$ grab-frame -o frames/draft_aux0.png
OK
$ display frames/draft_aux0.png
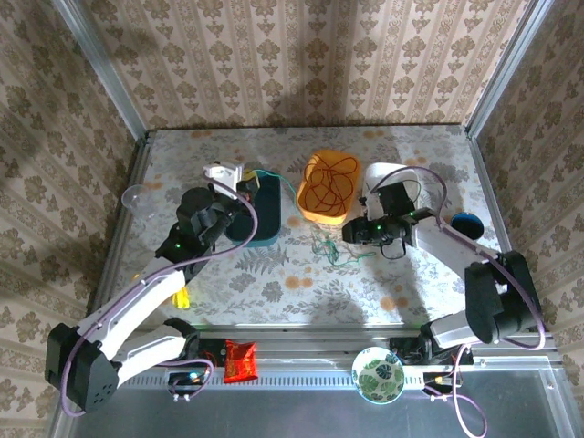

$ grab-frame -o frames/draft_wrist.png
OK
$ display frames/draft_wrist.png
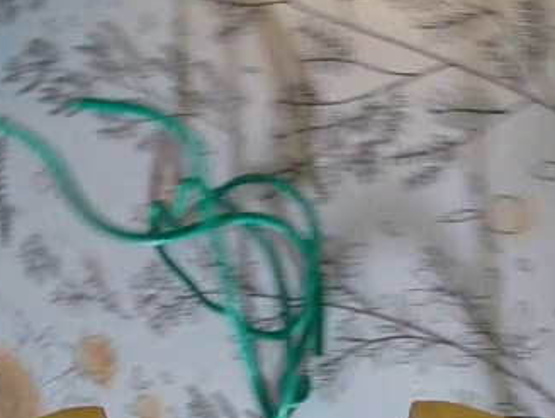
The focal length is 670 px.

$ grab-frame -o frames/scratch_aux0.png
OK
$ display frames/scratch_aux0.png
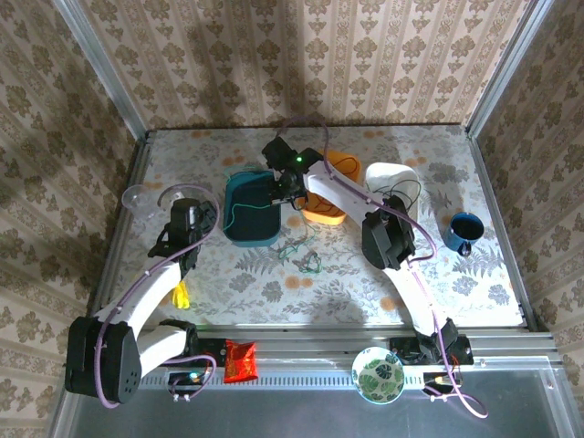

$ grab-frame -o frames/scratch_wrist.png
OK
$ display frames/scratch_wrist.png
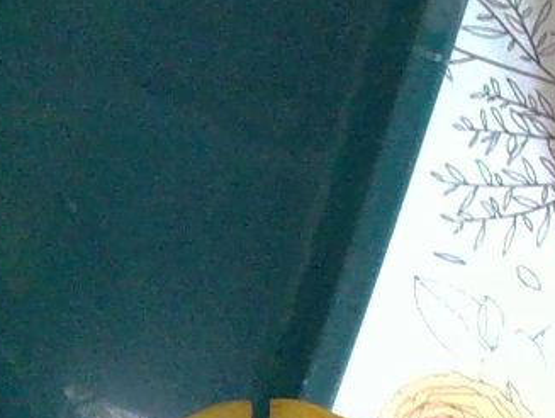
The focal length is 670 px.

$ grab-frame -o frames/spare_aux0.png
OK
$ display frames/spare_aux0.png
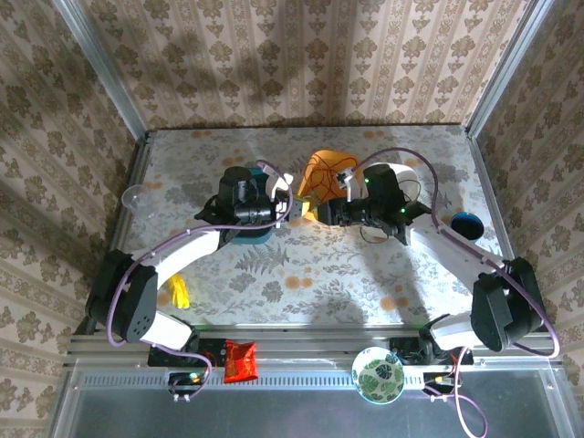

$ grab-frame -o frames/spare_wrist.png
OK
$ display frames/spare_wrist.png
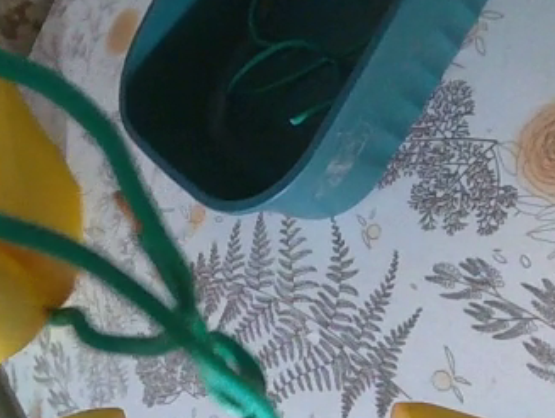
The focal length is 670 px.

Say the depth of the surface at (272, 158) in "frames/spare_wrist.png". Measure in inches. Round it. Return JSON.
{"answer_in": 14}
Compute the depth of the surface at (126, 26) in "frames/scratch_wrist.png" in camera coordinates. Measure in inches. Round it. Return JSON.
{"answer_in": 7}
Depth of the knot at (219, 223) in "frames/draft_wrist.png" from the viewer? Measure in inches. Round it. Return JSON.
{"answer_in": 8}
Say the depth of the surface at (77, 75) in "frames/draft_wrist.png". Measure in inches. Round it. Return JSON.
{"answer_in": 9}
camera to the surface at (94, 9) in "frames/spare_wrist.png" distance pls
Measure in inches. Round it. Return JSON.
{"answer_in": 22}
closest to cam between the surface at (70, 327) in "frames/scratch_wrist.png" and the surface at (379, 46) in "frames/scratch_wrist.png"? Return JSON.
{"answer": "surface at (379, 46) in \"frames/scratch_wrist.png\""}
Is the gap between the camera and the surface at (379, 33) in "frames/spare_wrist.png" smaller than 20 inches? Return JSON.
{"answer": true}
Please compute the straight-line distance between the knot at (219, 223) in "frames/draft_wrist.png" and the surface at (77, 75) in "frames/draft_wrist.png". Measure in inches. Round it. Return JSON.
{"answer_in": 3}
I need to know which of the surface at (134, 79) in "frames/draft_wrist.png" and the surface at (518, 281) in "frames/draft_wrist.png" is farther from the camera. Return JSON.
{"answer": "surface at (134, 79) in \"frames/draft_wrist.png\""}
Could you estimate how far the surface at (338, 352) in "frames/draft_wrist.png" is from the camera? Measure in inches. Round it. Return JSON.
{"answer_in": 7}
